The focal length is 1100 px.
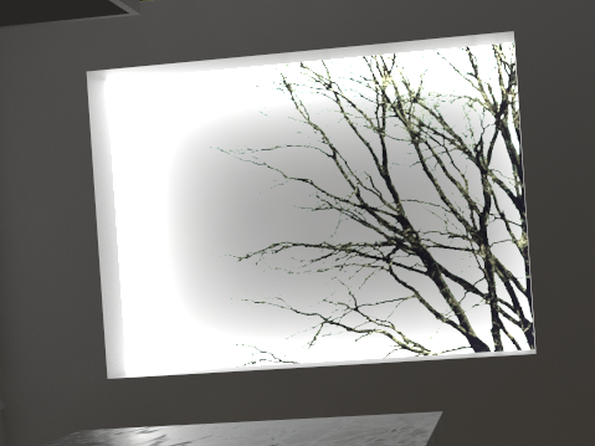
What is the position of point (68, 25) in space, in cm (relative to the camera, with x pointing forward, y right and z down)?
(463, -93, -81)

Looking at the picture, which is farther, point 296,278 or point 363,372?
point 296,278

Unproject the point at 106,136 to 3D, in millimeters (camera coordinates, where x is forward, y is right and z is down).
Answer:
(4762, -806, -366)

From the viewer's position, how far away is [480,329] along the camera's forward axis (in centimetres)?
465

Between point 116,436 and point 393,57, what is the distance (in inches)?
106

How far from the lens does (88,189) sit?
15.1 ft

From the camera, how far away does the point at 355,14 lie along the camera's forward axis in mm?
4394

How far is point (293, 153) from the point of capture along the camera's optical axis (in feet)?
15.9

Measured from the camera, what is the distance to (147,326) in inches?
195

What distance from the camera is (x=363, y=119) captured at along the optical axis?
4787mm

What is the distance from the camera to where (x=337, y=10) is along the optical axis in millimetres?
4410

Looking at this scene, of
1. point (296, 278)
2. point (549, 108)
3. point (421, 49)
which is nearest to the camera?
point (549, 108)

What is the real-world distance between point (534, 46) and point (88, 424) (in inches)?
92.5

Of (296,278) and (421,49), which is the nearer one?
(421,49)

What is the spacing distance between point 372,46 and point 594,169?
101cm

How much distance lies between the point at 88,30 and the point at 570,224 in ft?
6.89

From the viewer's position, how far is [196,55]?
178 inches

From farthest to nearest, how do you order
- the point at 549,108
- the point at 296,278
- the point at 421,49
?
the point at 296,278
the point at 421,49
the point at 549,108

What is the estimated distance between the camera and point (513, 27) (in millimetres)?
4266

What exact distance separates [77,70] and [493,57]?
1735 mm

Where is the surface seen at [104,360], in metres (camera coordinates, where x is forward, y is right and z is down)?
(4.55, -0.78, 0.56)

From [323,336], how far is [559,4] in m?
1.71

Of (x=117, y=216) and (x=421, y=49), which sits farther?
(x=117, y=216)
